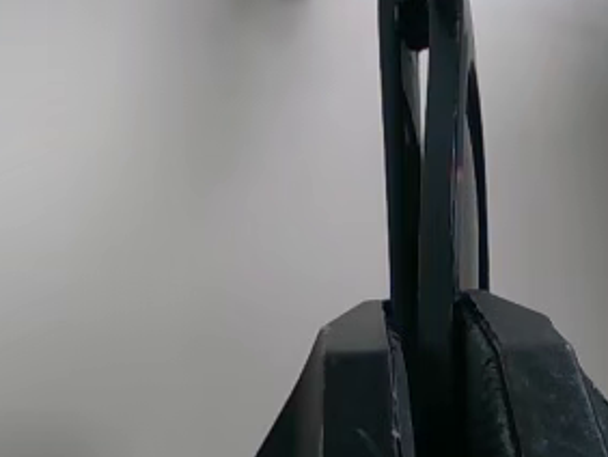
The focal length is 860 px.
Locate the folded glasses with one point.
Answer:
[425, 128]

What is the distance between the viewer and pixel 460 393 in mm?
81

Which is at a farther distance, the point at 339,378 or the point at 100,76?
the point at 100,76

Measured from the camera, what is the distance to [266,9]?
10.72 inches

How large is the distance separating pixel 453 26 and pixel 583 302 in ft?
0.56

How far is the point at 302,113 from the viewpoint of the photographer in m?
0.26

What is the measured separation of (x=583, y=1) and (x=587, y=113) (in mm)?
54

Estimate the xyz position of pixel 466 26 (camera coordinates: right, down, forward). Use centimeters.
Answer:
(2.0, -2.5, 10.4)

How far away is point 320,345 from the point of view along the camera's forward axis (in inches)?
3.20

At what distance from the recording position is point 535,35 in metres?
0.30

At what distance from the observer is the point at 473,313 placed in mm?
84

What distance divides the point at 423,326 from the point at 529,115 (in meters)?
0.21

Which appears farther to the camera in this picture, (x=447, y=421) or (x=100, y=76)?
(x=100, y=76)

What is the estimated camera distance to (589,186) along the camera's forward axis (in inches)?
10.71

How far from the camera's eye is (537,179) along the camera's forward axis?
0.879 ft

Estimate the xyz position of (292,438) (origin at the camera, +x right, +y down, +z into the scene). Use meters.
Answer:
(-0.001, 0.018, 0.072)
